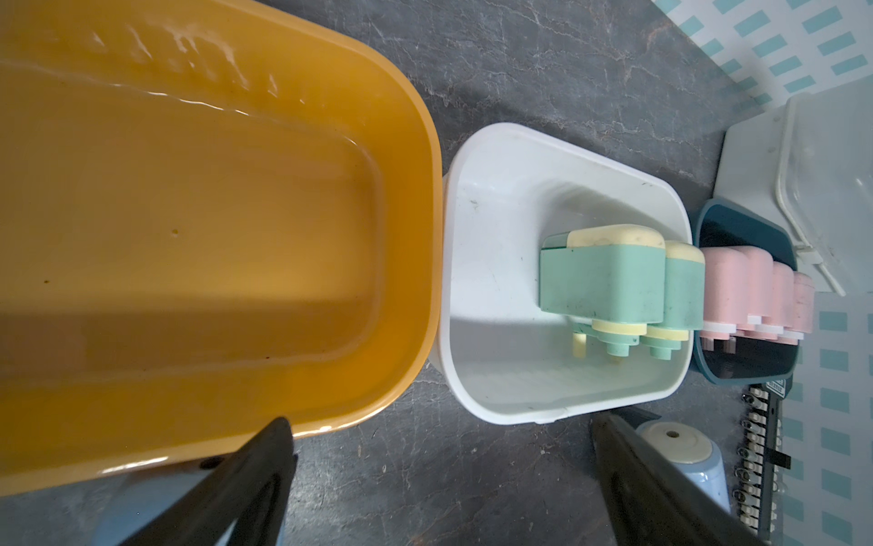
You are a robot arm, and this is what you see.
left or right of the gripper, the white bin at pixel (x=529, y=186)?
Right
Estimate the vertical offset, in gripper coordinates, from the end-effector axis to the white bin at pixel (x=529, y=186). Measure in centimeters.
Up 2.9 cm
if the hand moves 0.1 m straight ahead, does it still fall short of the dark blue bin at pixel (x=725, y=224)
Yes
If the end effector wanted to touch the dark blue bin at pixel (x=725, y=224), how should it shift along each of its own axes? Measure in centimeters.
Right 32.3 cm; down 2.9 cm; forward 26.4 cm
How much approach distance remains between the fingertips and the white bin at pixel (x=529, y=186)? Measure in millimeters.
About 189 mm
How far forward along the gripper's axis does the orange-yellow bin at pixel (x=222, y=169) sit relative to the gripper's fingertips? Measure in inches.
About 4.2 in
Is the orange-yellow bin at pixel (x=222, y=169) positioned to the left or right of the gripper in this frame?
Left
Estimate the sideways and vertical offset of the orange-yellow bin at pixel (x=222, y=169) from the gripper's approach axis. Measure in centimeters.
Left 11.8 cm; up 5.7 cm
